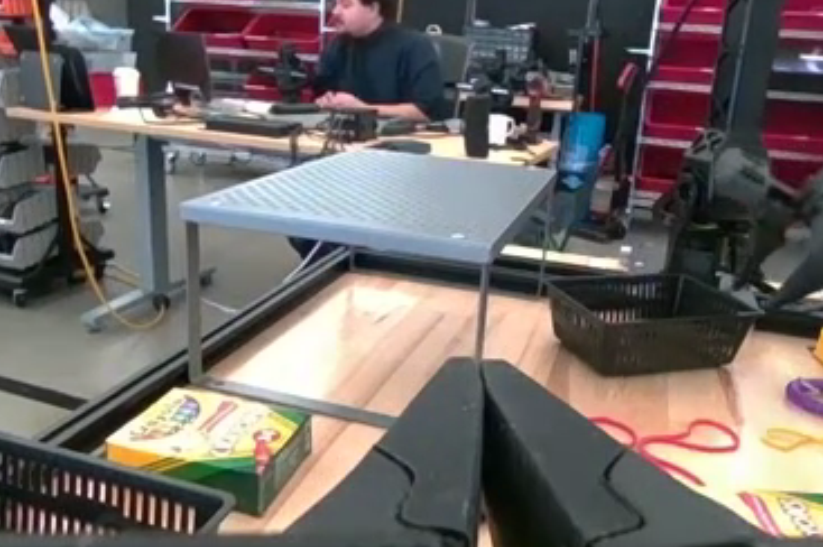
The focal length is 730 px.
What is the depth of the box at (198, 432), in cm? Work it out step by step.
True size ≈ 9.9 cm
Edge pixels: (144, 412), (297, 470)
Size in the image = √((297 − 144)² + (470 − 412)²) = 164 px
Distance = focal length × true size / size in the image = 730 × 9.9 / 164 = 44.1 cm
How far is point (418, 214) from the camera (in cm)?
50.8
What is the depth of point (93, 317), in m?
2.573
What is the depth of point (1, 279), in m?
2.666
